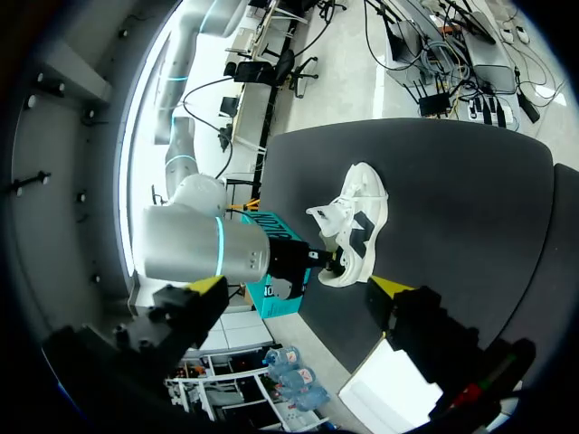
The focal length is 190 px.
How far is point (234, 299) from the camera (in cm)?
335.9
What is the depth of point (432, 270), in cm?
27.8
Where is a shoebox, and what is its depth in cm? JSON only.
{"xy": [268, 305], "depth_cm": 60.2}
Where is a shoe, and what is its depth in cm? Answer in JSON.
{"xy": [350, 221], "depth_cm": 37.1}
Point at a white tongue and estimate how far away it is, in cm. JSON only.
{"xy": [328, 216], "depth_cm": 35.3}
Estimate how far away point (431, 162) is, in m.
0.291
